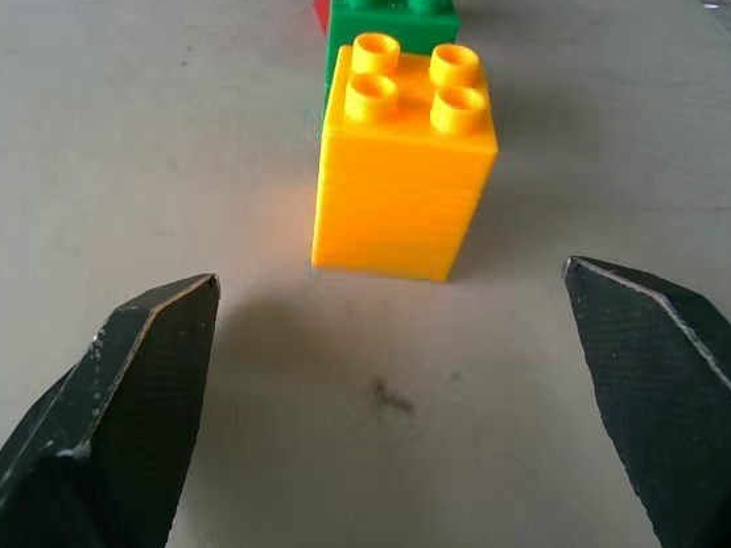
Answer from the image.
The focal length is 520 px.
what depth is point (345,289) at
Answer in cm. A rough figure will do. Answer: Point (345,289) has a depth from the camera of 11 centimeters.
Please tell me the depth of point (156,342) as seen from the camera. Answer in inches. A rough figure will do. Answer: Point (156,342) lies at roughly 3 inches from the camera.
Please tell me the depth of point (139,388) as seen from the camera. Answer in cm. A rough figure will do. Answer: The distance between the lens and point (139,388) is 7 centimeters.
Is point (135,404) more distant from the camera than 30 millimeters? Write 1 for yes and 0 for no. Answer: 1
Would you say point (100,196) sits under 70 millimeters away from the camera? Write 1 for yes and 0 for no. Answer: 0
